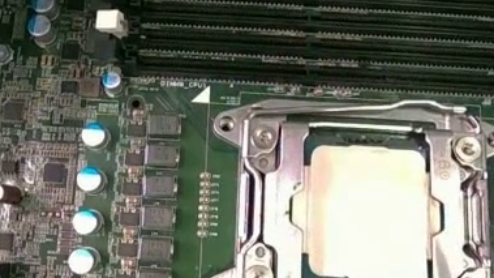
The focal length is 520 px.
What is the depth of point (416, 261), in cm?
16.6
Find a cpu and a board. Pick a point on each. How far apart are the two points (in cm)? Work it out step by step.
Cpu: pixel (369, 216), depth ≈ 16.8 cm
Board: pixel (31, 124), depth ≈ 18.2 cm
Offset in the image plane ≈ 11.8 cm
Depth offset = 18.2 − 16.8 = 1.4 cm
Straight-line distance = √(offset in the image plane² + depth offset²) = √(11.8² + 1.4²) = 11.9 cm
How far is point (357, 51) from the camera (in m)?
0.184
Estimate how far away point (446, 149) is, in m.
0.174
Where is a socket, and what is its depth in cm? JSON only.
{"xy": [245, 216], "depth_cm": 17.2}
